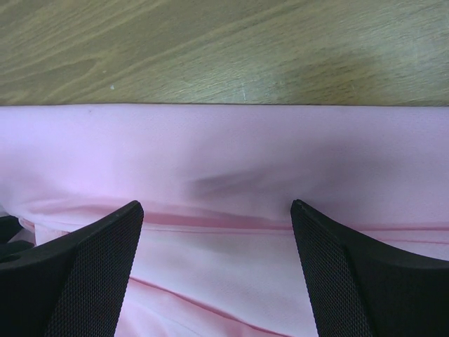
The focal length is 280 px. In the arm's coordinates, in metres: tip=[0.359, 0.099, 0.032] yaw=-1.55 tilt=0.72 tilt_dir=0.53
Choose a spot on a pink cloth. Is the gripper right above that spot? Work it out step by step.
Pink cloth: at (215, 173)
Spot straight below the gripper: (228, 195)
Offset right in the image ~ -0.008 m
Offset up in the image ~ 0.012 m
Image right, in the arm's axes = (cos(yaw), sin(yaw)) = (cos(-1.55), sin(-1.55)) = (0.021, -1.000)
Image up, in the arm's axes = (-sin(yaw), cos(yaw)) = (1.000, 0.021)
Move = offset right * image right + offset up * image up = -0.008 * (0.021, -1.000) + 0.012 * (1.000, 0.021) = (0.012, 0.008) m
Goal = tip + move = (0.359, 0.099) + (0.012, 0.008) = (0.371, 0.107) m
Distance to move = sqrt(0.012**2 + 0.008**2) = 0.014 m
Lined up (within 0.02 m)? 0.014 < 0.02, so yes
